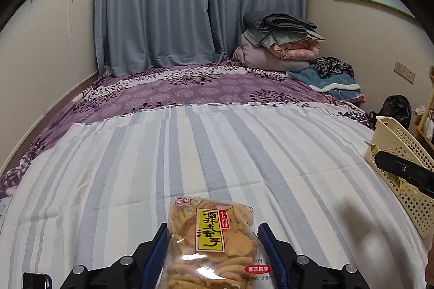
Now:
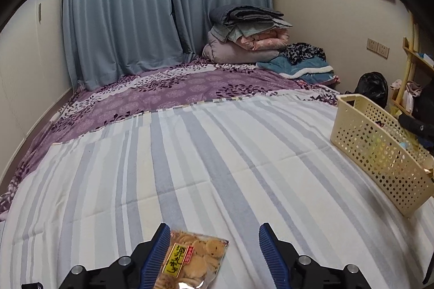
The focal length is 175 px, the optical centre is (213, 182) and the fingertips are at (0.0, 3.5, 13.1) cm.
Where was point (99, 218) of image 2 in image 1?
[134, 209]
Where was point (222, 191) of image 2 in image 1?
[277, 195]
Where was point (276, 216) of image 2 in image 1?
[326, 225]
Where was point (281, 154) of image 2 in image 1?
[326, 165]
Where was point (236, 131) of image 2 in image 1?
[283, 137]
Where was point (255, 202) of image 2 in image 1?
[308, 209]
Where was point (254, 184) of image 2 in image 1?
[305, 191]
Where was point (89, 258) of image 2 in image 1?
[119, 250]
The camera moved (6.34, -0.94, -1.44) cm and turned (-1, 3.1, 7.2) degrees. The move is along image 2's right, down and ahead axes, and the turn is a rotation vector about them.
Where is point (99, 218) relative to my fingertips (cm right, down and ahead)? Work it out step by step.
In image 1: (134, 209)
Lens distortion: too large to triangulate
Depth by eye: about 22.1 cm
Right of the camera: about -17.4 cm
Down from the camera: about 5.5 cm
From the fingertips = (right, down, depth) - fingertips = (-17.4, 5.5, 22.1) - (0.0, 3.5, 13.1) = (-17.4, 2.0, 9.0) cm
Between the fingers? no
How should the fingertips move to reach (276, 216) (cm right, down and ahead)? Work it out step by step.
In image 1: (326, 225)
Lens distortion: too large to triangulate
Depth by eye: about 21.3 cm
Right of the camera: about 8.2 cm
Down from the camera: about 4.4 cm
From the fingertips = (right, down, depth) - fingertips = (8.2, 4.4, 21.3) - (0.0, 3.5, 13.1) = (8.2, 0.9, 8.2) cm
Between the fingers? no
